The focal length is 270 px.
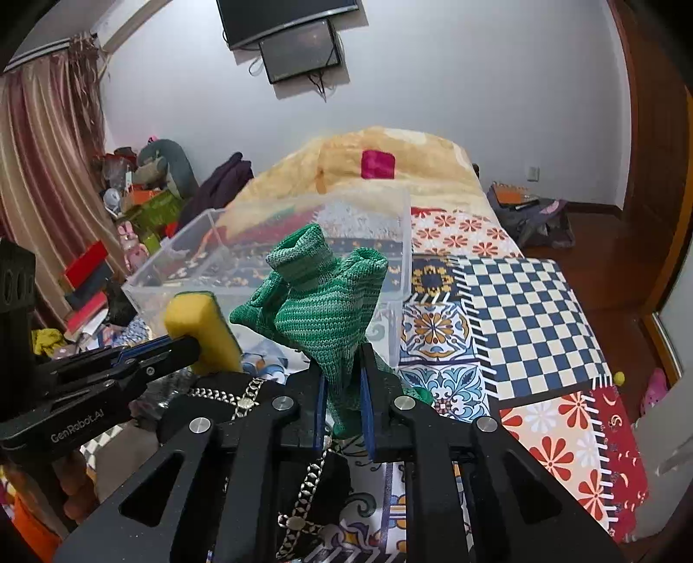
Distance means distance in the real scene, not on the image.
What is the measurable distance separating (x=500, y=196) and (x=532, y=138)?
50.7 centimetres

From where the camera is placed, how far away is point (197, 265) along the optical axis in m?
0.298

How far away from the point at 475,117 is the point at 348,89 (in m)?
0.696

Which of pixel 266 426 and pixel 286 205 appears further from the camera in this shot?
pixel 286 205

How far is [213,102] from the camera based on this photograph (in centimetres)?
121.7

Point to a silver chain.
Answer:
(243, 399)

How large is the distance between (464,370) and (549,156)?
1710 millimetres

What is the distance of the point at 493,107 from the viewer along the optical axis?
1.014m

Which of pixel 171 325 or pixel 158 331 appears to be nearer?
pixel 171 325

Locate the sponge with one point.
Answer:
[204,329]

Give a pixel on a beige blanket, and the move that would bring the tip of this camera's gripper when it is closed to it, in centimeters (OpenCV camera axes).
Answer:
[390,147], offset (13.2, -39.6, 48.6)

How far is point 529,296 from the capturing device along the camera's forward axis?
20.7cm

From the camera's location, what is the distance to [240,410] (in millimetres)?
126

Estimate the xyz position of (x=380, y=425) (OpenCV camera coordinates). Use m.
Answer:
(0.012, 0.040, 0.071)

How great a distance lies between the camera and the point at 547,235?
99.9 cm

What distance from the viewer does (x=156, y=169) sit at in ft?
4.377

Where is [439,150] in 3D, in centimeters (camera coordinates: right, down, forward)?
(26.9, -36.8, 61.4)

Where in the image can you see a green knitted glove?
(321, 312)

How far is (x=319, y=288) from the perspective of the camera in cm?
9.2

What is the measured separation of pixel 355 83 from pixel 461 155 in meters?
0.881

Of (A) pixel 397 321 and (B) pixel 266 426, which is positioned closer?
(B) pixel 266 426

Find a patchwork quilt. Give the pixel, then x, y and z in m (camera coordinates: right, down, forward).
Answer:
(520, 312), at (0.160, 0.022, 0.196)
